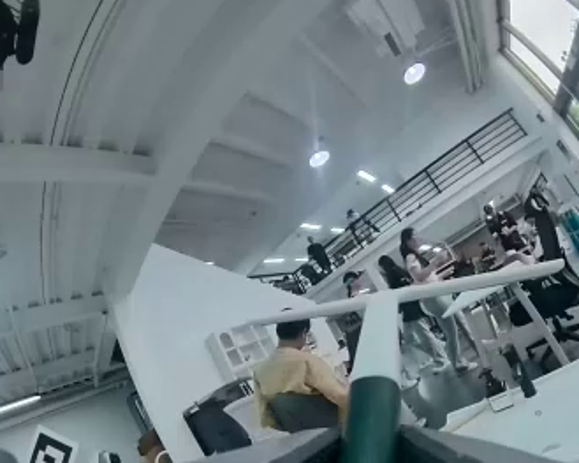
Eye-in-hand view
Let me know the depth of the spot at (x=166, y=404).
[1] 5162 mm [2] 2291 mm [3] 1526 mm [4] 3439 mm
[2]

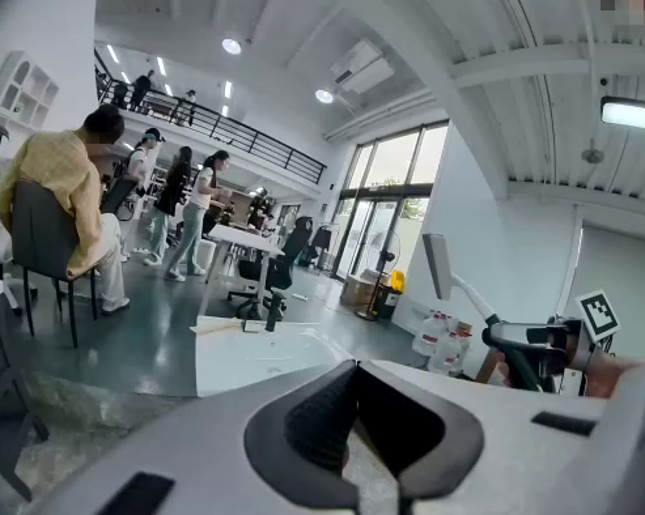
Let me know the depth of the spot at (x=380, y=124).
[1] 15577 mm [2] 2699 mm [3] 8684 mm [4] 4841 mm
[4]

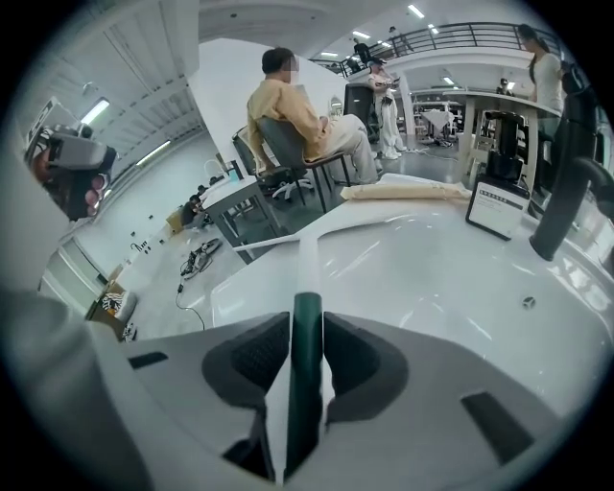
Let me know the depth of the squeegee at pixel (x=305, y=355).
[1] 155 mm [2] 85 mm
[2]

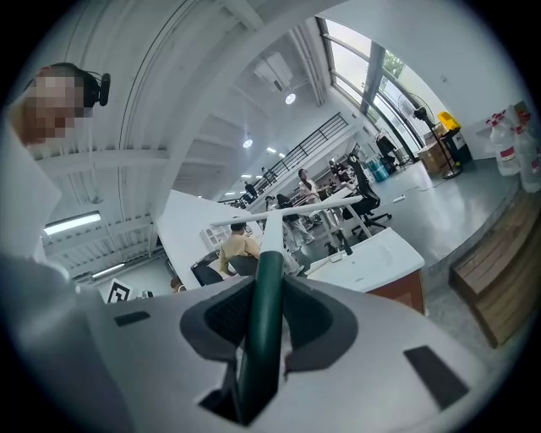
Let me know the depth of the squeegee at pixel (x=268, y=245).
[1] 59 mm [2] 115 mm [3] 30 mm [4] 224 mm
[2]

